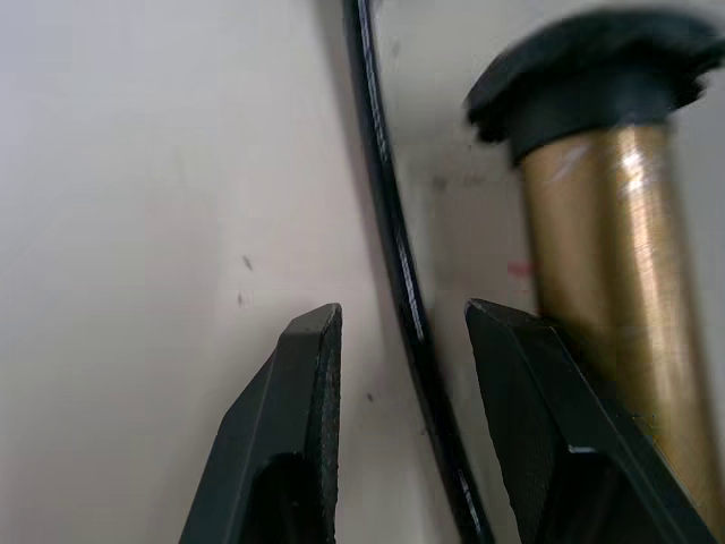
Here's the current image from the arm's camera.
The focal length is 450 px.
The depth of point (674, 421) is 7.9 centimeters.
Relative to the camera, the pump at (611, 283) sits at a depth of 8.2 centimeters.
The Euclidean distance from point (377, 111) to the pump at (611, 283) measures 7.6 centimeters.
Looking through the camera, point (330, 183) is about 13.2 centimeters away.
In camera coordinates, point (349, 256) has a depth of 12.9 centimeters.
Point (349, 256) and point (386, 100) are 4.7 centimeters apart.
The segment joining point (401, 186) and point (426, 245) has a length of 1.8 centimeters.
By my estimate, point (386, 100) is 13.1 centimeters from the camera.
